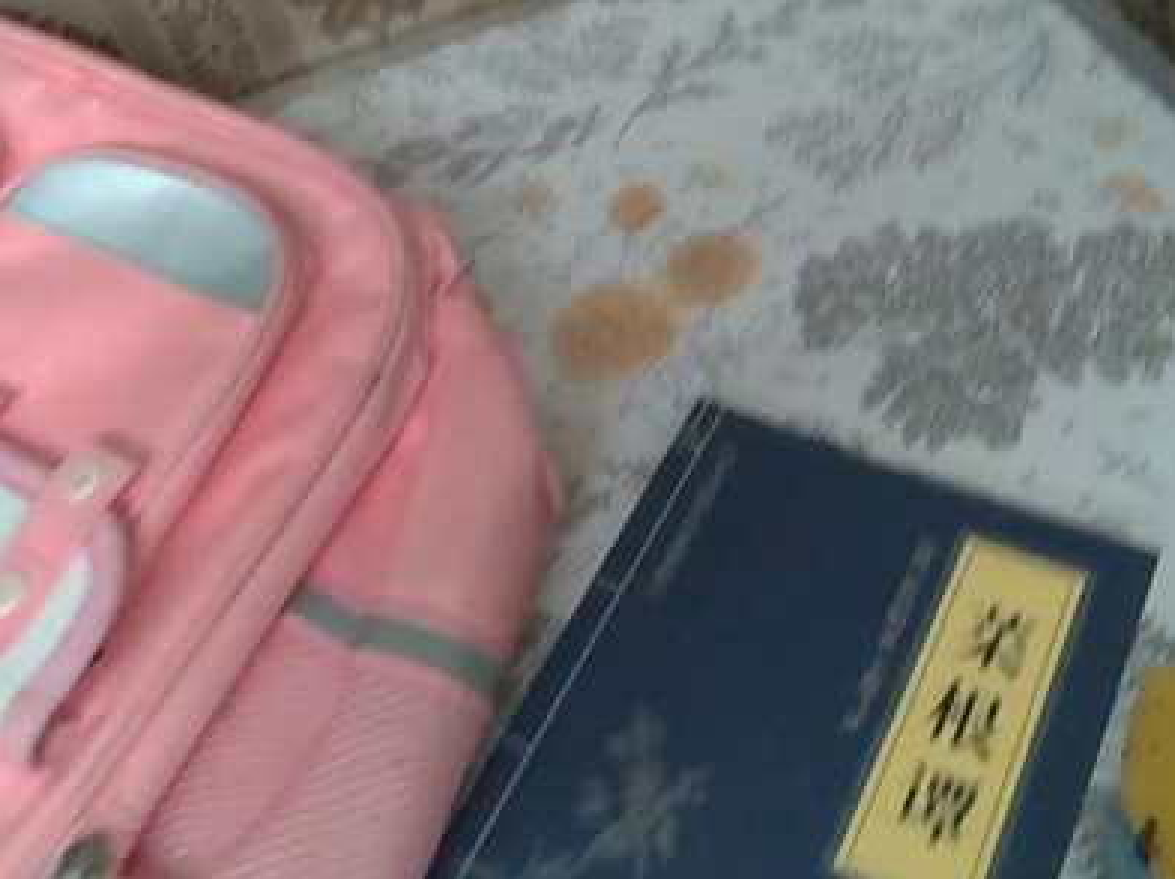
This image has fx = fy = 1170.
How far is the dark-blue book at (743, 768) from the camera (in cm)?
27.3
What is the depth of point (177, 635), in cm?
28.7
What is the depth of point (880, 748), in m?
0.280
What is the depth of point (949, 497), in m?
0.319
